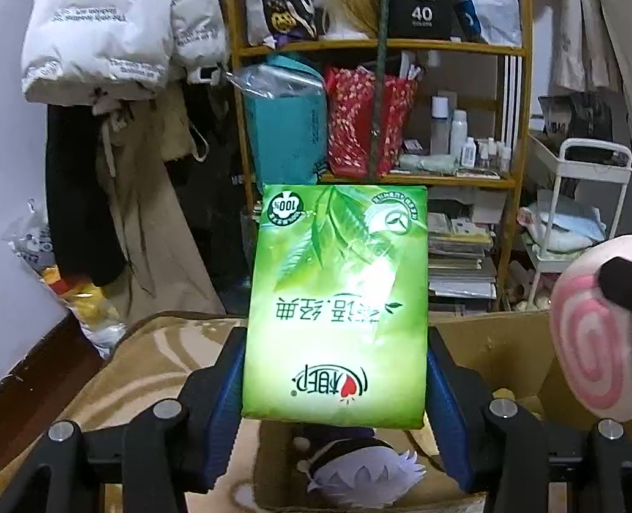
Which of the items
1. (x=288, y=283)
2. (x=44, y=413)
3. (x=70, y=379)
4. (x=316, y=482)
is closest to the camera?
(x=288, y=283)

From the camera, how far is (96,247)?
2.679 feet

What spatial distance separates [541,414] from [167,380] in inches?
15.34

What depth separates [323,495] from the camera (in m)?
0.21

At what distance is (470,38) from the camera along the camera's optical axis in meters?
0.72

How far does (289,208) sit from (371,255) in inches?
1.13

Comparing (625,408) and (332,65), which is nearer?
(625,408)

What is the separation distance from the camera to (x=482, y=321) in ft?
0.88

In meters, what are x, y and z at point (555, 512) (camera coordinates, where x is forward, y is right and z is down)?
(0.182, 0.167, 0.187)

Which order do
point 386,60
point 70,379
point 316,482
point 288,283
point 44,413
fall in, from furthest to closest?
point 70,379, point 44,413, point 386,60, point 316,482, point 288,283

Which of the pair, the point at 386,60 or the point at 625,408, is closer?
the point at 625,408

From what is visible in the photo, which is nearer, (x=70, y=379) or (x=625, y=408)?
(x=625, y=408)

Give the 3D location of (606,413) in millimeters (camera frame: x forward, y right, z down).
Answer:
(122, 129, 74)

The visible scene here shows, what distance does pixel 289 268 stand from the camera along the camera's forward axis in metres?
0.11

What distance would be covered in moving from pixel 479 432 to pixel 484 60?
44.02 inches

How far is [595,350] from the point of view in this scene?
12.6 cm

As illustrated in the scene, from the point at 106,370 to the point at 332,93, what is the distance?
719mm

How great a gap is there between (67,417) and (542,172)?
43.90 inches

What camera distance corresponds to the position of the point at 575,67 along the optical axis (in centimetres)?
75.4

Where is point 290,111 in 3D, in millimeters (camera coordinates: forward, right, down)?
(770, -58, -311)

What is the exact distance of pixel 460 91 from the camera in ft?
3.18

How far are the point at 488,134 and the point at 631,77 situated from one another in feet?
1.55

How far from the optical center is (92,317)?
2.994 feet
